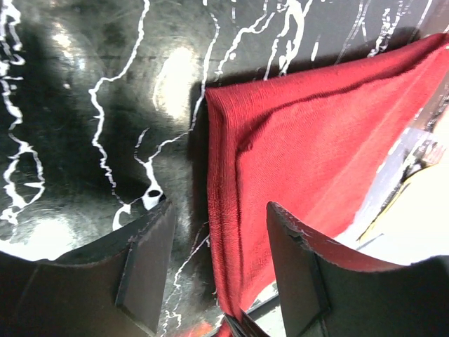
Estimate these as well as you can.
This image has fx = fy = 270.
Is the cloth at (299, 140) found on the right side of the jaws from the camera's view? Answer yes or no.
Yes.
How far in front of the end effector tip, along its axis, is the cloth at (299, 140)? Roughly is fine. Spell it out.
Two inches.
